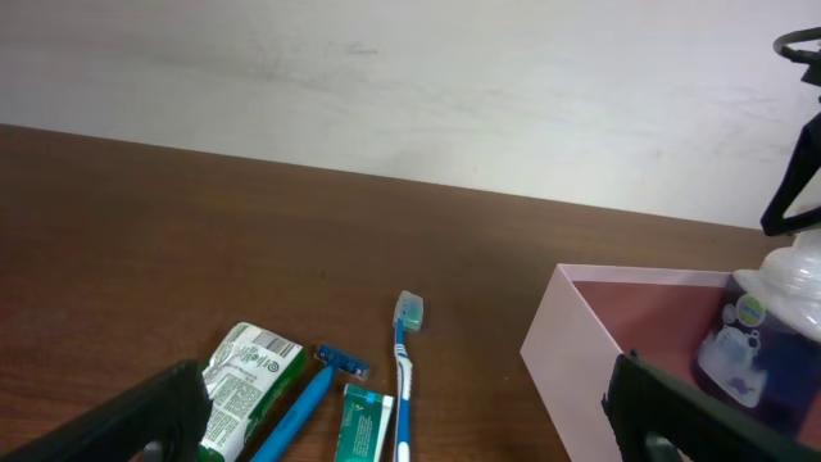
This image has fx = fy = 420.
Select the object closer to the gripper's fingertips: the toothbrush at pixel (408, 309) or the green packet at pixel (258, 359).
The green packet.
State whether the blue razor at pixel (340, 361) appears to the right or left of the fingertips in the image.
Left.
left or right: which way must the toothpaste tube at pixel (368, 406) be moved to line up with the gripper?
Right.
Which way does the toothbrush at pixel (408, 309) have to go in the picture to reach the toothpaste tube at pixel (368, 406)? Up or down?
Down.
